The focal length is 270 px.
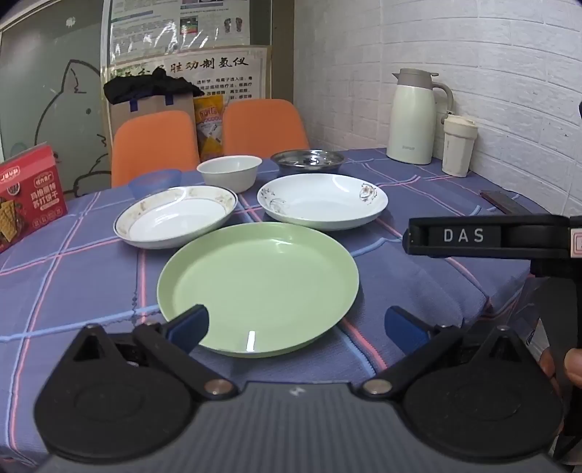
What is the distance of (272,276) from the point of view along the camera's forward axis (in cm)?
25.9

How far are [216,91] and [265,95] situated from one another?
288 millimetres

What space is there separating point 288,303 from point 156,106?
1.243m

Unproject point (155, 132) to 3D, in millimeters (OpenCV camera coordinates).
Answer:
(-549, -413, 856)

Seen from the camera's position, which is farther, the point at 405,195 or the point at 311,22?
the point at 311,22

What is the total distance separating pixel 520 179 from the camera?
0.470 m

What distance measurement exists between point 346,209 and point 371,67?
75.8 cm

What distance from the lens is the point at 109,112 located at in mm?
967

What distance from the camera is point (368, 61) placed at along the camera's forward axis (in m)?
0.823

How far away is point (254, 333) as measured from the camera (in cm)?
19.9

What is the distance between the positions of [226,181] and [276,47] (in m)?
1.302

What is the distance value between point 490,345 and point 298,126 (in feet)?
3.838

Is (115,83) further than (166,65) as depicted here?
No

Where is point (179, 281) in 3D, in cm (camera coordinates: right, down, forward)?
(-11.9, 3.8, 24.5)

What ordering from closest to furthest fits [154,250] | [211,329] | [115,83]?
[211,329] → [154,250] → [115,83]

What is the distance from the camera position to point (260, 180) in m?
0.505

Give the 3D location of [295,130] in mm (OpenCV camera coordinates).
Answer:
(-24, -482, 1100)

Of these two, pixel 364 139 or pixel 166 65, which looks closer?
pixel 364 139

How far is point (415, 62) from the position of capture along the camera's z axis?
0.644 m

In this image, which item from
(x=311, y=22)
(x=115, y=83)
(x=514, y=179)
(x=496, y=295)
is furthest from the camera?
(x=311, y=22)

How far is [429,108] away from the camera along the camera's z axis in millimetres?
582

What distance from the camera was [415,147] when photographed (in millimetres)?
624

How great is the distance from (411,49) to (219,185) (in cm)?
72.6
